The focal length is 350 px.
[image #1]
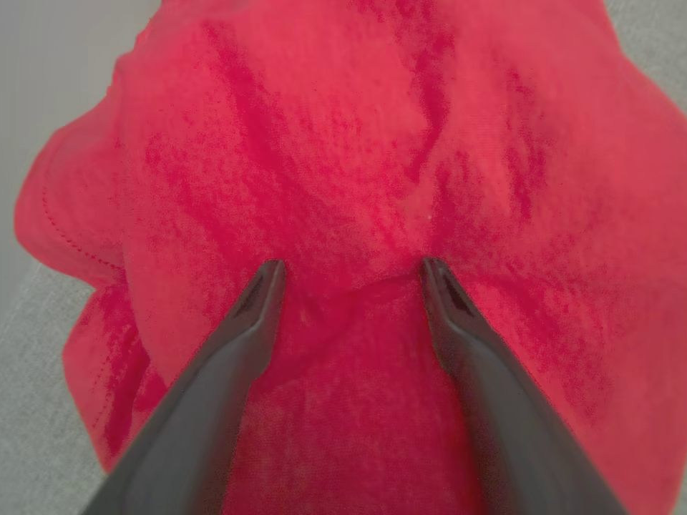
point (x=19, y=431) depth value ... 14.4 cm
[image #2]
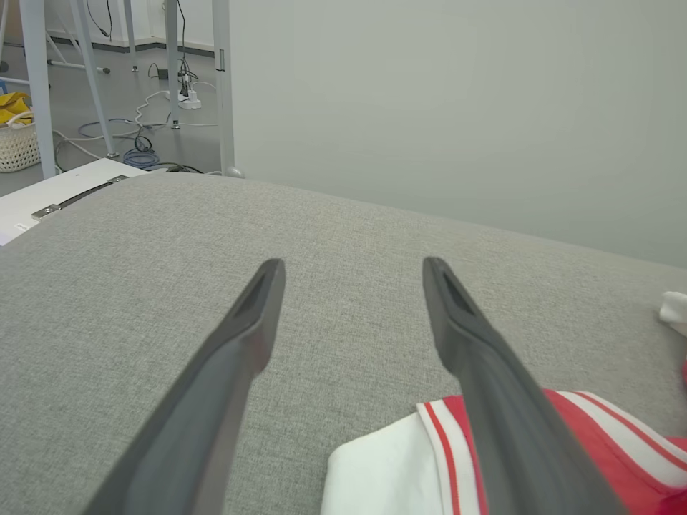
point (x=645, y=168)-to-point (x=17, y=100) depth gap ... 50.5 cm
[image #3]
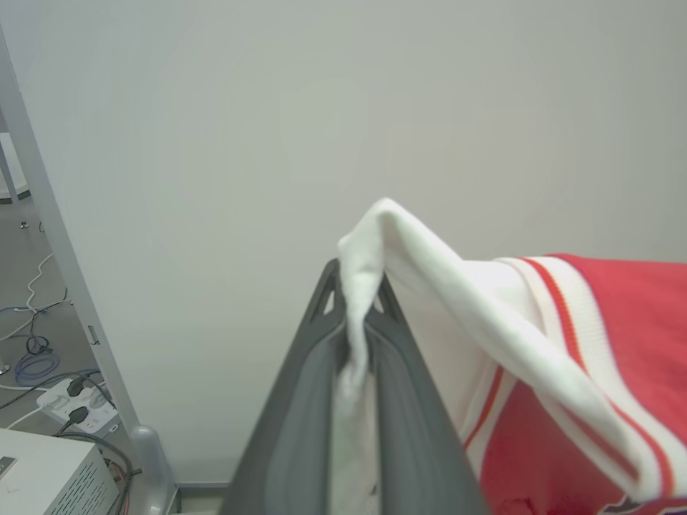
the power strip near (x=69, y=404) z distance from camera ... 86.1 cm
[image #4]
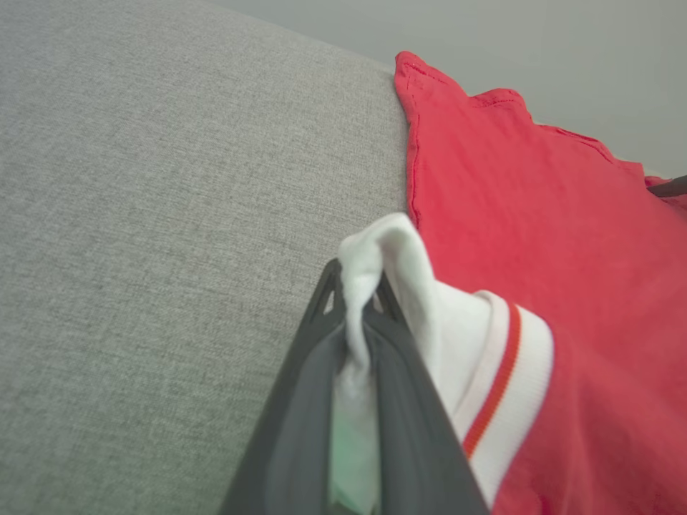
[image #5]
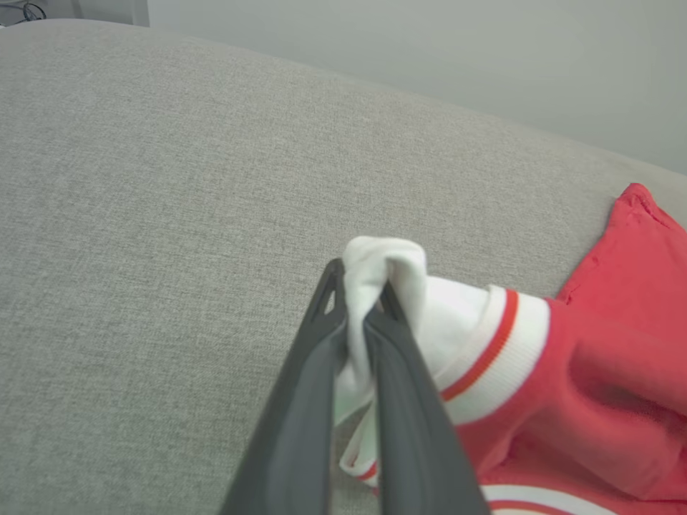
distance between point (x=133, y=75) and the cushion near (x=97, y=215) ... 16.0 cm
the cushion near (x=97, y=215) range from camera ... 18.0 cm
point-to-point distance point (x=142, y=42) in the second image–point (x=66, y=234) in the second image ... 269.8 cm
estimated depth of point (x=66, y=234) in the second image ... 30.4 cm
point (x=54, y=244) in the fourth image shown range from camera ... 12.1 cm
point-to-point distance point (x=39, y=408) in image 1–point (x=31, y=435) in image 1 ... 1.2 cm
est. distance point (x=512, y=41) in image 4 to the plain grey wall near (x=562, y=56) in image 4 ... 8.1 cm
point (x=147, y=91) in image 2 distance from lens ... 181.8 cm
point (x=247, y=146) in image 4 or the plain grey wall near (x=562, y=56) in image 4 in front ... Point (x=247, y=146) in image 4
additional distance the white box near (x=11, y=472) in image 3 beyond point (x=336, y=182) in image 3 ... 17.4 cm
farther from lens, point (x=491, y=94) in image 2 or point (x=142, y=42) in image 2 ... Point (x=142, y=42) in image 2
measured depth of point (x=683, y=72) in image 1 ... 14.6 cm
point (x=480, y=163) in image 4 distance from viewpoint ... 22.9 cm
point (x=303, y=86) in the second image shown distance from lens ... 57.0 cm
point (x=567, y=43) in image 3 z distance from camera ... 33.2 cm
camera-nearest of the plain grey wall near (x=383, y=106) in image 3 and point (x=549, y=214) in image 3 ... The plain grey wall near (x=383, y=106) in image 3
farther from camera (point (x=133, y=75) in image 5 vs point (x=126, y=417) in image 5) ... Point (x=133, y=75) in image 5
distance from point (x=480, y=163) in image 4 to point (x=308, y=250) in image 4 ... 14.4 cm
